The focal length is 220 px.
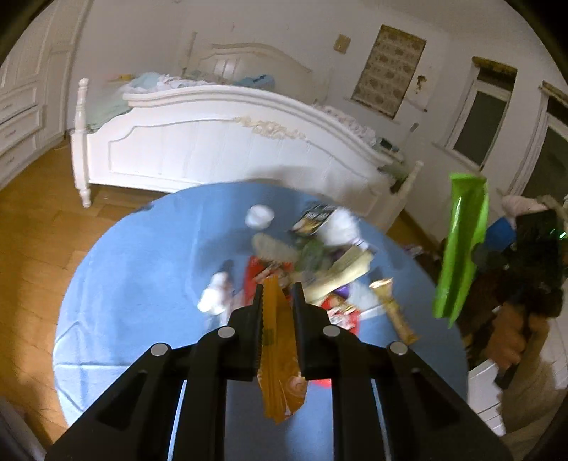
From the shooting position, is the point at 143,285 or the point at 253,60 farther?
the point at 253,60

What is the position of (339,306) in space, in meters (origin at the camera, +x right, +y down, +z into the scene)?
(0.068, 0.079, 0.232)

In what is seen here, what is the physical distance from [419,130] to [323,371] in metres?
2.930

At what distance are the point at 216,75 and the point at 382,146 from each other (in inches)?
86.26

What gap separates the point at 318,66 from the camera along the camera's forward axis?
7.303ft

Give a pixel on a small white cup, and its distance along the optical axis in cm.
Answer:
(260, 216), 31.2 cm

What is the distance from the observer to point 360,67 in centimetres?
216.1

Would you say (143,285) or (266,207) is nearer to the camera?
(143,285)

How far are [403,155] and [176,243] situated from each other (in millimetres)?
2871

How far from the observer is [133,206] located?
0.998 meters

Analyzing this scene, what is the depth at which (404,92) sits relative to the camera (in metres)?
2.014

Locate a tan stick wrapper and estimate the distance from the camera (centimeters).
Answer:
[396,309], 26.7 centimeters

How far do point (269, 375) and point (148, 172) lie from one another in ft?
3.493

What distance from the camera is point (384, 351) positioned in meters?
0.067

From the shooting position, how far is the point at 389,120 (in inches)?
89.92

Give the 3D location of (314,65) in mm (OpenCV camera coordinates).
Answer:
(469, -2270, 2223)

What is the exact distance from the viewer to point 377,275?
32.4 centimetres

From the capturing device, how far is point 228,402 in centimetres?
13.0

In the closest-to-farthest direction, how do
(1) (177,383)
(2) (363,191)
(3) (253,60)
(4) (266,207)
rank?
(1) (177,383) < (4) (266,207) < (2) (363,191) < (3) (253,60)

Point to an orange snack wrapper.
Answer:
[280,355]

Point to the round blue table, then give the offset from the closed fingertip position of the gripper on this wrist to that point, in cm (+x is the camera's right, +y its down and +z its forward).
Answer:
[117, 284], offset (-15.2, 1.1, 3.1)

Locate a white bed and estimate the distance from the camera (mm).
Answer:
(220, 142), 869 mm
